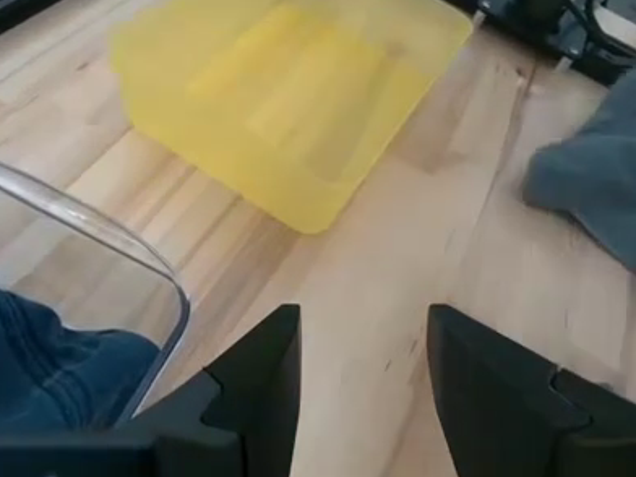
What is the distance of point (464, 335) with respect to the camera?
0.09 metres

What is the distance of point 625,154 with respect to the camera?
15.93 inches

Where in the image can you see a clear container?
(38, 211)

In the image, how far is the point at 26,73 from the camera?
15.10 inches

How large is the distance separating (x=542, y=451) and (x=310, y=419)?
25.3cm

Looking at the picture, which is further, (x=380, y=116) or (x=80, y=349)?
(x=380, y=116)

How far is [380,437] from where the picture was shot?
306 millimetres

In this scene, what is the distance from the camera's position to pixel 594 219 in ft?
1.42

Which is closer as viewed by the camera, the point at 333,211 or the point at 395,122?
the point at 333,211

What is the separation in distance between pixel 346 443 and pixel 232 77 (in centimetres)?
30.0

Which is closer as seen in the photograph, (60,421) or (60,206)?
(60,421)

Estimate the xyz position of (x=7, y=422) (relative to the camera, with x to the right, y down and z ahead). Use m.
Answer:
(-0.127, 0.075, 0.213)

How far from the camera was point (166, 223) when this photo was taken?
346mm

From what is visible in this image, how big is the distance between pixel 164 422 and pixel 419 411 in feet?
0.94

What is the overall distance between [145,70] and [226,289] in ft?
0.49

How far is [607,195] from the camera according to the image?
1.370 ft

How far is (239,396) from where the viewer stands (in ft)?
0.22

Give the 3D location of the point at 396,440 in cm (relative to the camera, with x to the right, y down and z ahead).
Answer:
(4.6, 11.9, 30.8)
